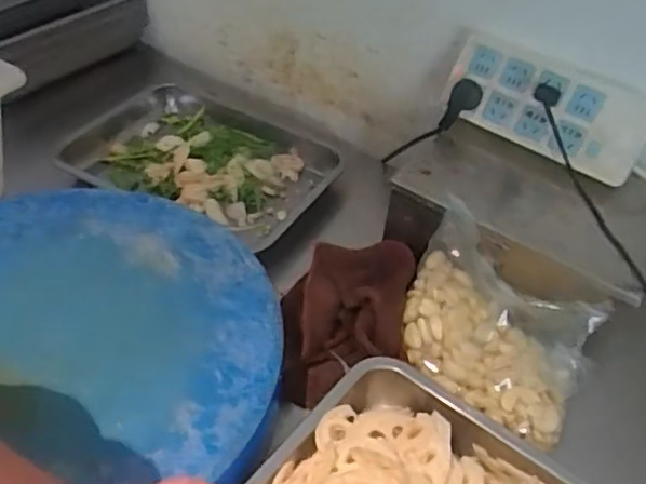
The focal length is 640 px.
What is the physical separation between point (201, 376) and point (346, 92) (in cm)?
55.5

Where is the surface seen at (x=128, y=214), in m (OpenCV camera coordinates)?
(-0.220, -0.031, 0.721)

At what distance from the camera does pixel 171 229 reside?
2.311ft

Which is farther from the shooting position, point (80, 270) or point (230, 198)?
point (230, 198)

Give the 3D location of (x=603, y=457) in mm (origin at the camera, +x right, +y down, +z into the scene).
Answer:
(294, 226, 671)

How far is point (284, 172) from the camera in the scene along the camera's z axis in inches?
36.02

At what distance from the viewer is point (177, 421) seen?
0.55m

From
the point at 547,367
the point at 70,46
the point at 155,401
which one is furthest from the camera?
the point at 70,46

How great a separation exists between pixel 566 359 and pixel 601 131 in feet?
0.88

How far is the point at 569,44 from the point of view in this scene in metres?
0.80

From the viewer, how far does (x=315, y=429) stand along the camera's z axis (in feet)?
1.93

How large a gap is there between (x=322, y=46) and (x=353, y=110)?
0.11 m

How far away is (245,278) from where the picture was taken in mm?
661

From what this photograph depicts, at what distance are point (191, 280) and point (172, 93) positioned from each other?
1.494 ft

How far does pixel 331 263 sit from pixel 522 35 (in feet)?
1.25

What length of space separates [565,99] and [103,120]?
2.222ft

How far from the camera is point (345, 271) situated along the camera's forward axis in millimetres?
723

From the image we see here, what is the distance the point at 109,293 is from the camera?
2.144 ft

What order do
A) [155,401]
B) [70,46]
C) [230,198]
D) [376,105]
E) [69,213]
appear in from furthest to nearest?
[70,46], [376,105], [230,198], [69,213], [155,401]

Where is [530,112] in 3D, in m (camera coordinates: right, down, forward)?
(0.237, -0.147, 0.731)

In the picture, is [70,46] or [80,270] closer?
[80,270]

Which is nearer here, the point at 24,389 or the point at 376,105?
the point at 24,389

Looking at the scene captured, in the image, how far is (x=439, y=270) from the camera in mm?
686
